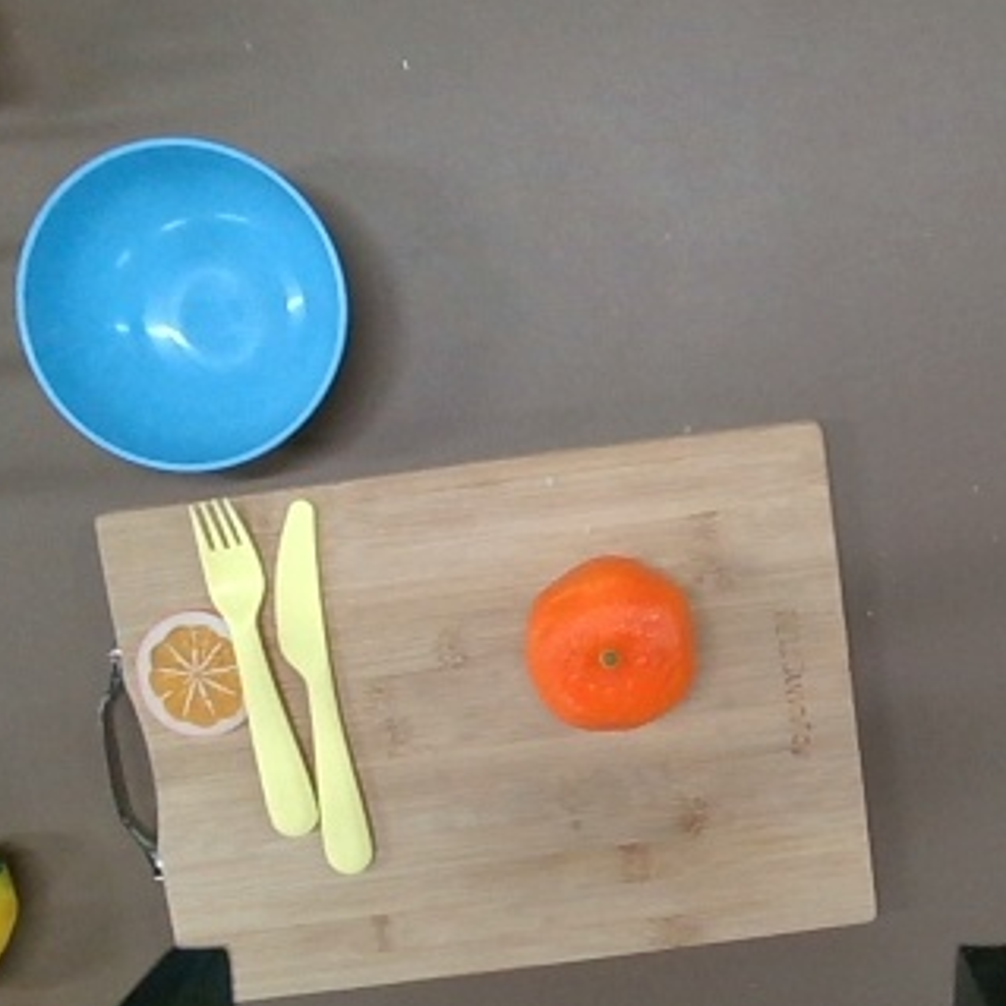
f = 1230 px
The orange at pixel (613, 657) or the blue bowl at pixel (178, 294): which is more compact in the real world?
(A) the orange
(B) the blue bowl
(A)
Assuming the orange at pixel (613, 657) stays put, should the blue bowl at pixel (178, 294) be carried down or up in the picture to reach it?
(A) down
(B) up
(A)
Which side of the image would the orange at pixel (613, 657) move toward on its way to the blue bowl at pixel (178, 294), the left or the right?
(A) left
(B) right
(A)
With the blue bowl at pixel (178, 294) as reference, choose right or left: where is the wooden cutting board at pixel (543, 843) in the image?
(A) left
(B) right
(B)
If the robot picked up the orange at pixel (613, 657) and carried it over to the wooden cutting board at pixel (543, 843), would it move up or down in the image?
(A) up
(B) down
(B)
